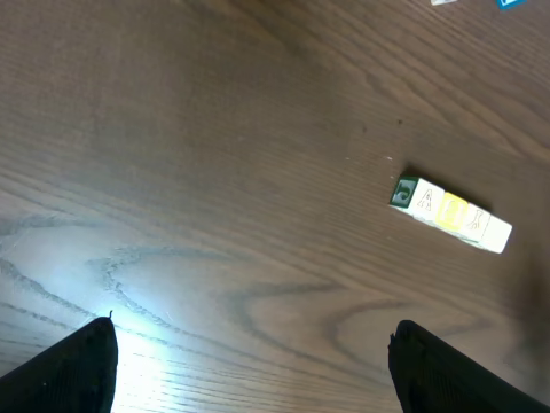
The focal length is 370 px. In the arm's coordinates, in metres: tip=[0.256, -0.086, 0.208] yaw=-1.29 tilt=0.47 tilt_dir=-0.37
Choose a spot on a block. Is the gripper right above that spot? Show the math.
Block: pixel (416, 199)
Going straight down, the gripper lands at: (175, 225)
Error right in the picture ≈ 0.205 m
Error up in the picture ≈ 0.021 m
Picture right, in the arm's axes = (cos(yaw), sin(yaw)) = (cos(-1.29), sin(-1.29)) = (0.277, -0.961)
Picture up, in the arm's axes = (-sin(yaw), cos(yaw)) = (0.961, 0.277)
Move = error right * picture right + error up * picture up = 0.205 * (0.277, -0.961) + 0.021 * (0.961, 0.277) = (0.077, -0.191) m
Target = tip + move = (0.256, -0.086) + (0.077, -0.191) = (0.333, -0.277) m
Distance to move = sqrt(0.077^2 + (-0.191)^2) = 0.206 m
Lined up (within 0.02 m)? 0.206 >= 0.02, so no
